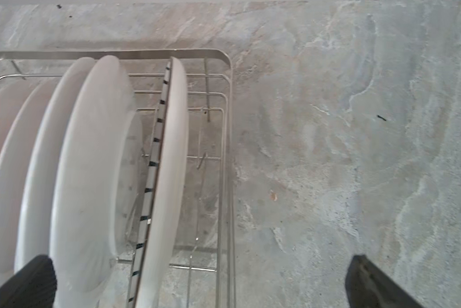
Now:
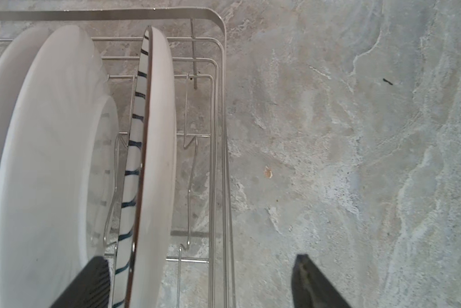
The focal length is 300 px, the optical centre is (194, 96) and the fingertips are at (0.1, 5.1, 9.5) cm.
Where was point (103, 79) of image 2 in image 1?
[133, 106]
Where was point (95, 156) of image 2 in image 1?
[122, 171]
